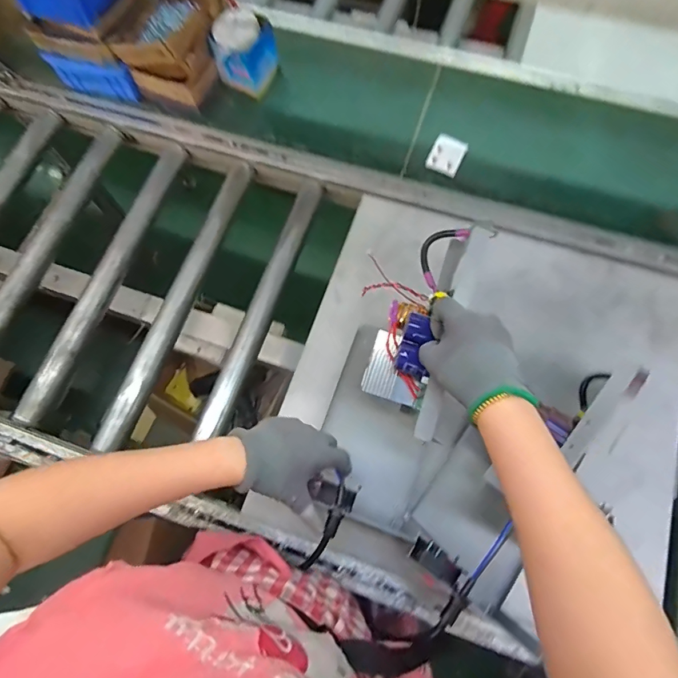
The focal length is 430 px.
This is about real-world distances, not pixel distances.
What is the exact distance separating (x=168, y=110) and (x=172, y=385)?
0.803 meters

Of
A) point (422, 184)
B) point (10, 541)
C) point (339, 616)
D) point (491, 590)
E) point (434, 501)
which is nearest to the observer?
point (10, 541)

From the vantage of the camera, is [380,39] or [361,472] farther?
[380,39]

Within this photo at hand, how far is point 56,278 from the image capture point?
1.020 meters

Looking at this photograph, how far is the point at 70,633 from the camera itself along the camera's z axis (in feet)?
0.752

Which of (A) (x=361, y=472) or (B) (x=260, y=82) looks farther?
(B) (x=260, y=82)

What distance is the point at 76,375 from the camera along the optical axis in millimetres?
1409

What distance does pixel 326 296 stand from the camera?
74.1 centimetres

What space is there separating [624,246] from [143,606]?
859mm

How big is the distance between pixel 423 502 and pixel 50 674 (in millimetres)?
518

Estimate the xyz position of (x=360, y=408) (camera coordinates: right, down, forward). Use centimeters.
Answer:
(3.4, 10.9, 68.1)

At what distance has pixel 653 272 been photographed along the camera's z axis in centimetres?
75.3

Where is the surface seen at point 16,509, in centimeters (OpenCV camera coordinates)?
(-25.8, 13.7, 34.9)

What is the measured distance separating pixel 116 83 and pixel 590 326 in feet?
3.213

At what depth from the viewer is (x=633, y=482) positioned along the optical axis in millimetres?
640

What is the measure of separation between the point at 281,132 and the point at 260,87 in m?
0.119

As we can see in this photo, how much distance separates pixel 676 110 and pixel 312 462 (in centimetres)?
92.3

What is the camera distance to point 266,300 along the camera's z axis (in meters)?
0.760

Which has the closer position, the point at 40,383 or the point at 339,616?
the point at 339,616

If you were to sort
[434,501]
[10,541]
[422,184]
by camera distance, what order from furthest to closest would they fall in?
[422,184]
[434,501]
[10,541]

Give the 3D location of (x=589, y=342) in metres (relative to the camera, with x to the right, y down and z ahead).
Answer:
(0.388, 0.006, 0.672)

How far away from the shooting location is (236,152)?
85.5cm

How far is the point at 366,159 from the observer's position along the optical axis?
0.843m
